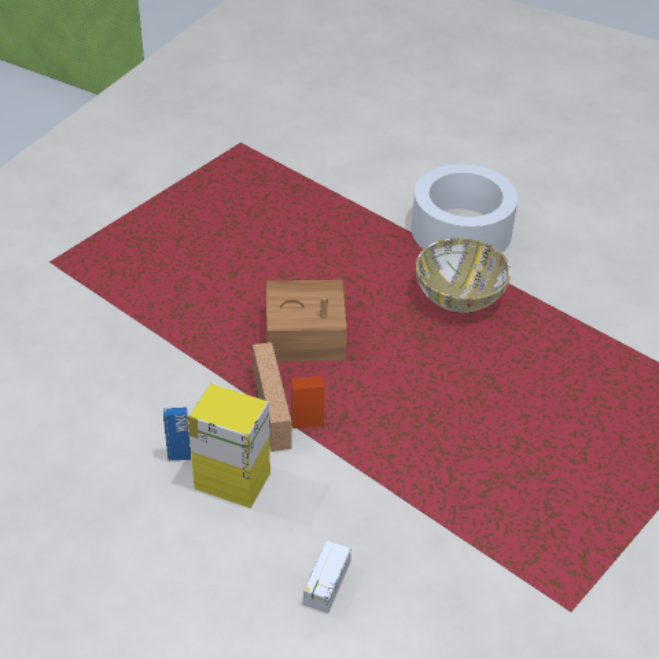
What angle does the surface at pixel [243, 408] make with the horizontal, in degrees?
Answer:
Approx. 0°.
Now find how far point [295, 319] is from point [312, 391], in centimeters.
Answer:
Approx. 10 centimetres.
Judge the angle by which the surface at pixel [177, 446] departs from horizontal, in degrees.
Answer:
Approx. 90°.
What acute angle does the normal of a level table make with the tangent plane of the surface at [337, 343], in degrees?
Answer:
Approx. 0°.
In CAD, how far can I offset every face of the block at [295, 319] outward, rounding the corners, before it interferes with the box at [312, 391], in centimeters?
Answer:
Approx. 7 centimetres.
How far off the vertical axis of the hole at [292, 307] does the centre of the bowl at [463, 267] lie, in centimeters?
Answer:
Approx. 18 centimetres.
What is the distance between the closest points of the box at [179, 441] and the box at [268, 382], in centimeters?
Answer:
Approx. 7 centimetres.
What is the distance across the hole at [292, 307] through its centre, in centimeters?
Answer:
Approx. 2 centimetres.
